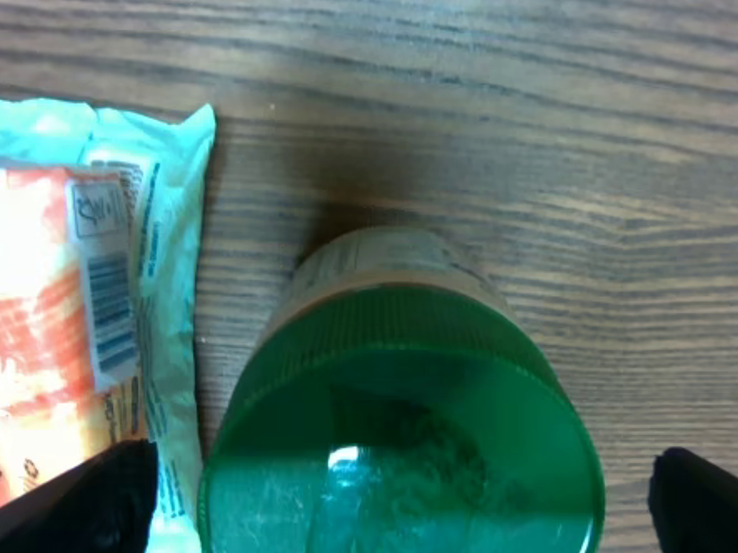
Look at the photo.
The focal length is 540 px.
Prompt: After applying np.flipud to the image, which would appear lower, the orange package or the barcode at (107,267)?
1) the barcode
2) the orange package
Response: 1

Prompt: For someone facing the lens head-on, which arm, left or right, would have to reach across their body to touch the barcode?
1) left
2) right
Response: 1

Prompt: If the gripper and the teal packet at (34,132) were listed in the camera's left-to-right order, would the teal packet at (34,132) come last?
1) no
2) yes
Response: 1

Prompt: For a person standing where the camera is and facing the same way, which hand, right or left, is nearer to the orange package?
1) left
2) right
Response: 1

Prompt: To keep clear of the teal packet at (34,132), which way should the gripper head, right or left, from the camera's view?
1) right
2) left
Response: 1

